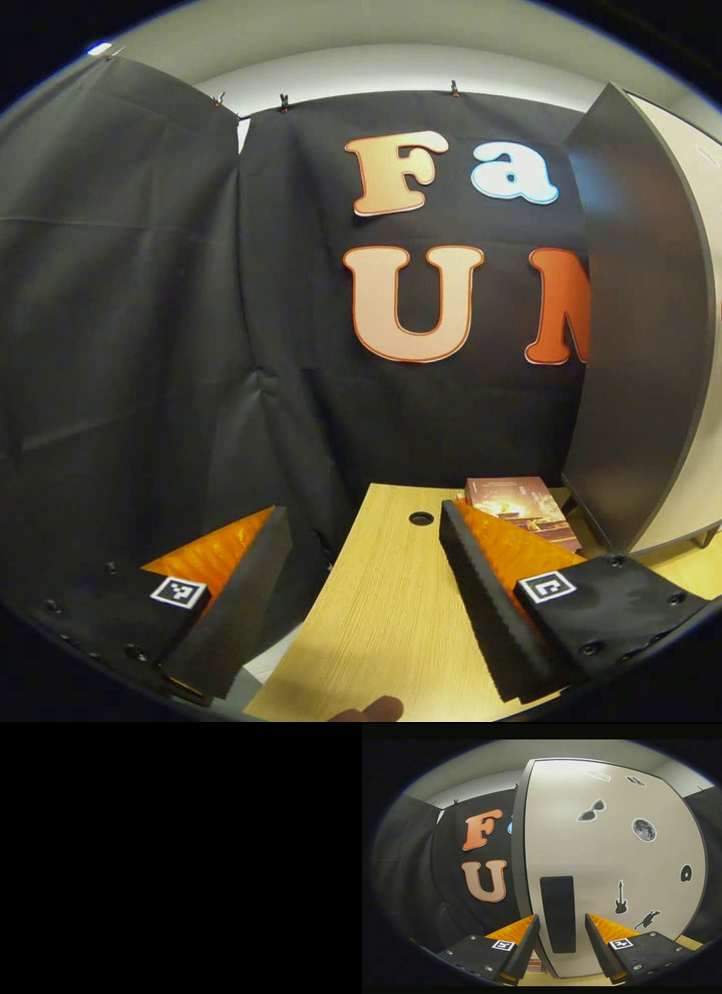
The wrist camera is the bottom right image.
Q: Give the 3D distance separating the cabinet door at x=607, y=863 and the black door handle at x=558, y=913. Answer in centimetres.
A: 10.0 centimetres
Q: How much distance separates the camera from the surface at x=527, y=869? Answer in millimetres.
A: 155 millimetres
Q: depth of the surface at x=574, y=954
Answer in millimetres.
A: 137 millimetres
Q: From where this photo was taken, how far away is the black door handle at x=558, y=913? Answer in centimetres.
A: 14.5 centimetres
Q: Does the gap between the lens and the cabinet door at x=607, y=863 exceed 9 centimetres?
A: yes
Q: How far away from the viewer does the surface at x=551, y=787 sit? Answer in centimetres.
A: 15.9 centimetres
